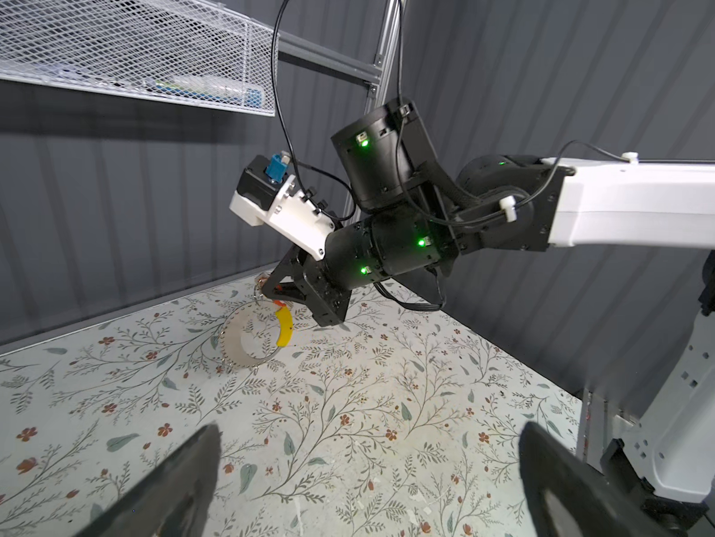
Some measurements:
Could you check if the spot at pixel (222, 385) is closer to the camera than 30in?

Yes.

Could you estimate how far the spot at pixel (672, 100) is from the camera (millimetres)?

466mm.

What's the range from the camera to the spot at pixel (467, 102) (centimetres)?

67cm.

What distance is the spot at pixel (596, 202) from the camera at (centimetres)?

22cm.

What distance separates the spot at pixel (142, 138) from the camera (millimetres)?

485mm.

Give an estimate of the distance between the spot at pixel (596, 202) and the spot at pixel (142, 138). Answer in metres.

0.60m.

